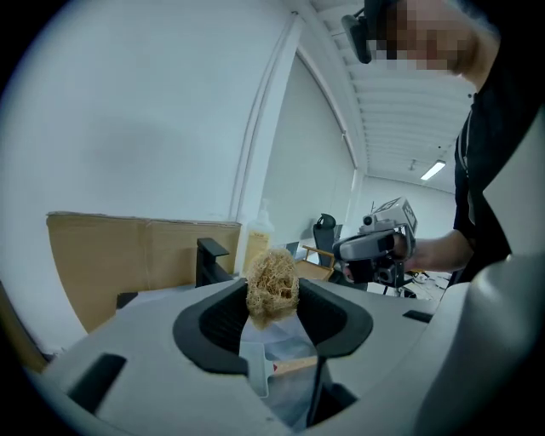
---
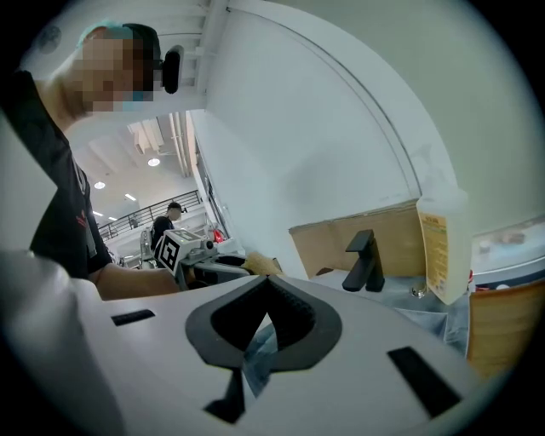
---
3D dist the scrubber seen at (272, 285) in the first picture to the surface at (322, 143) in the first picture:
172.2 cm
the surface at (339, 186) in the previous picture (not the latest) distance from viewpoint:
218.6 cm
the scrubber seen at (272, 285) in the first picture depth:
9.8 cm
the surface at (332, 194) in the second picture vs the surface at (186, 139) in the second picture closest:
The surface at (332, 194) in the second picture
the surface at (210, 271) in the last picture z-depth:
17.9 cm
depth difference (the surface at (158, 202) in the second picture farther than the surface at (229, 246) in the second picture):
386.5 cm
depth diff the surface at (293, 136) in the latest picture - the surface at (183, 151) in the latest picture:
-470.4 cm
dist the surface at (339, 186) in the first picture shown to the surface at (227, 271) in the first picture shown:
235.4 cm
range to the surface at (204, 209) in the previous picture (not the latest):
40.5 cm
